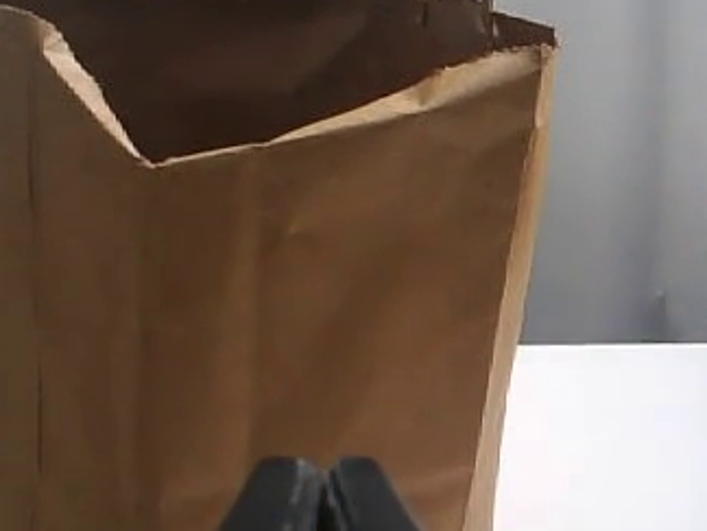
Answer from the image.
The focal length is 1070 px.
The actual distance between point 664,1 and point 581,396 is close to 36.1 centimetres.
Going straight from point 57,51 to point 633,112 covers 67.3 centimetres.
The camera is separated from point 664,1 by 84.5 centimetres.
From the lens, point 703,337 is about 90.0 centimetres away.
